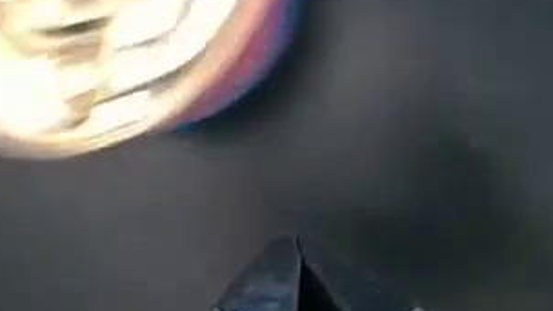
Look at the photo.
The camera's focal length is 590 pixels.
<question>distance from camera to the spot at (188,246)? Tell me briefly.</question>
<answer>Somewhere near 16.0cm.</answer>
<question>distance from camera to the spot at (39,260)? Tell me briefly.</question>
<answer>Somewhere near 17.1cm.</answer>
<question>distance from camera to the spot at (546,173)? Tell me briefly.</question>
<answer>Somewhere near 14.0cm.</answer>
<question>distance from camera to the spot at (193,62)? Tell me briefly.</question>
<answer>Somewhere near 10.9cm.</answer>
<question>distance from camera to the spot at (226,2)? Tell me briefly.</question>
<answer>Somewhere near 10.8cm.</answer>
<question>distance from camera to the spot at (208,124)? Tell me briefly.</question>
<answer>Somewhere near 15.7cm.</answer>
